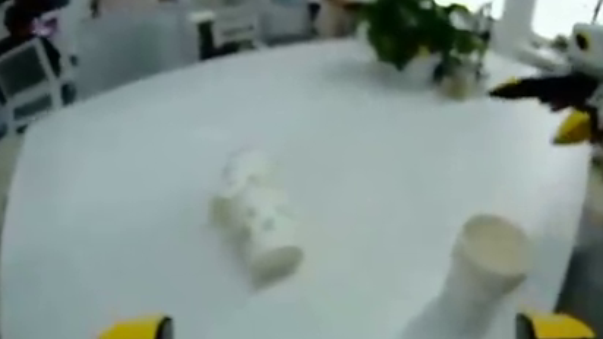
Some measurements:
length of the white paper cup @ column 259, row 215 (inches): 4
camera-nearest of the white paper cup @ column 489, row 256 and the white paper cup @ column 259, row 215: white paper cup @ column 489, row 256
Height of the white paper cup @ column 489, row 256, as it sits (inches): 4
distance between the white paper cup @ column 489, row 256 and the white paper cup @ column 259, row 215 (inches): 9
